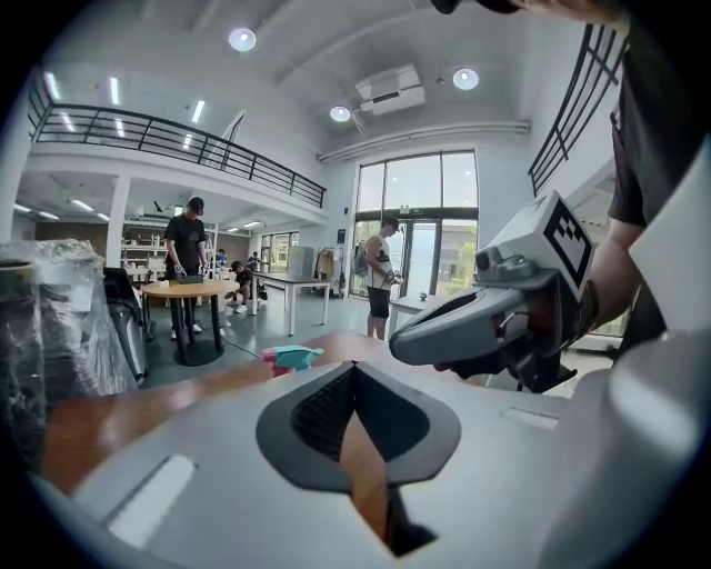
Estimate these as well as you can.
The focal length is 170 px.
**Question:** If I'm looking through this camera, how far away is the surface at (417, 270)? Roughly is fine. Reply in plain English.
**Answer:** The depth of the surface at (417, 270) is 423 cm.

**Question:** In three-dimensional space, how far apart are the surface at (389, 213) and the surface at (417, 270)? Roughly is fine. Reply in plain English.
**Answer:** The surface at (417, 270) lies at a distance from the surface at (389, 213) of about 177 cm.

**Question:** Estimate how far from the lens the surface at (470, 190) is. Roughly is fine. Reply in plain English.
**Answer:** Relative to the camera, the surface at (470, 190) sits at a depth of 341 cm.

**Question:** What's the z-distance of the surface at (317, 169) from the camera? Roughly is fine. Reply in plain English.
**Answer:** Relative to the camera, the surface at (317, 169) sits at a depth of 485 cm.

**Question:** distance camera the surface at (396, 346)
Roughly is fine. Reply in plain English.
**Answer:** The range from the camera to the surface at (396, 346) is 11 cm.

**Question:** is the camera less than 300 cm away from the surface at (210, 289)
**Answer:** yes

